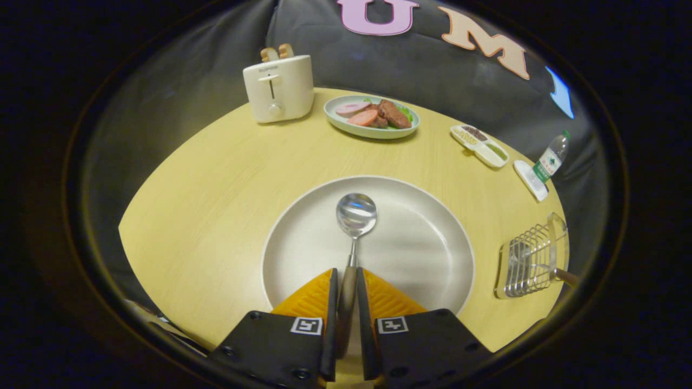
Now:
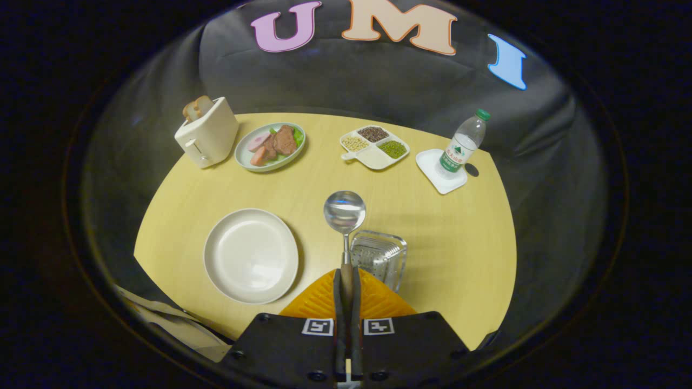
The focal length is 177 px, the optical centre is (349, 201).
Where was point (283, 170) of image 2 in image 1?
[397, 143]
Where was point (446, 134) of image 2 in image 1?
[517, 150]
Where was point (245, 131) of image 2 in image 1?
[326, 97]
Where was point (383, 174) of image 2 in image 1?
[496, 172]
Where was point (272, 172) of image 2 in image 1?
[383, 141]
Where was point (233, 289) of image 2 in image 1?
hidden
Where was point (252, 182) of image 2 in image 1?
[355, 147]
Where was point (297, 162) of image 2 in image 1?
[412, 139]
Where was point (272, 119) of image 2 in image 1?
[356, 96]
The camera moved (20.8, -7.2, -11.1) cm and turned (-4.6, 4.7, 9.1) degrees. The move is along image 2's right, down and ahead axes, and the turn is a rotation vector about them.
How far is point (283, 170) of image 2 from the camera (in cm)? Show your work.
Same point in image 1: (397, 143)
Lens distortion: too large to triangulate
Estimated depth ≈ 41.5 cm
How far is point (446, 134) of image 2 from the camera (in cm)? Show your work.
Same point in image 1: (517, 150)
Lens distortion: too large to triangulate
Estimated depth ≈ 56.8 cm
